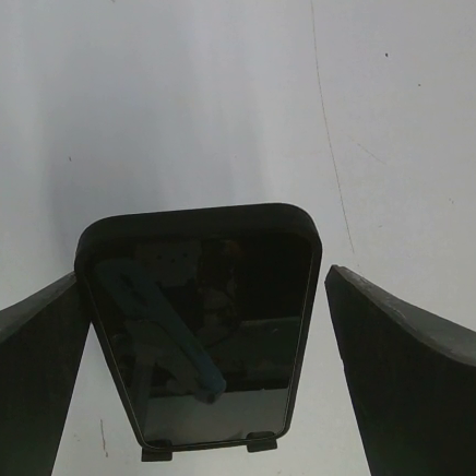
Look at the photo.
Input: The distance from the gripper fingertips to the phone stand near x=152, y=452 is what? Reply in plain English.
Output: roughly 12.0 cm
